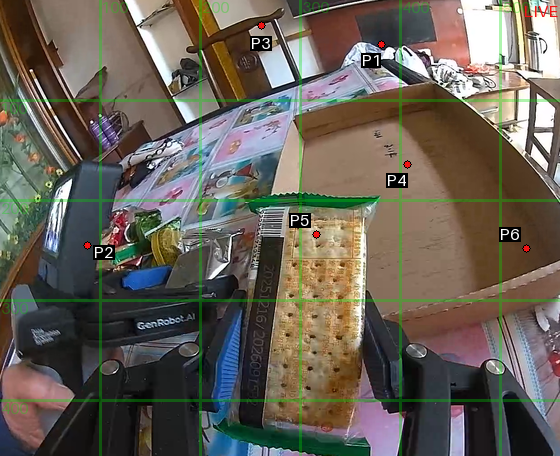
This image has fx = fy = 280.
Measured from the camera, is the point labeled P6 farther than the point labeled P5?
yes
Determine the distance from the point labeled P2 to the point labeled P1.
about 1806 millimeters
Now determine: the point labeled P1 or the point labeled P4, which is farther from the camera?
the point labeled P1
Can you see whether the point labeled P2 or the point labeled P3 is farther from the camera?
the point labeled P3
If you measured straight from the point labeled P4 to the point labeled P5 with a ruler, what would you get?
about 182 millimeters
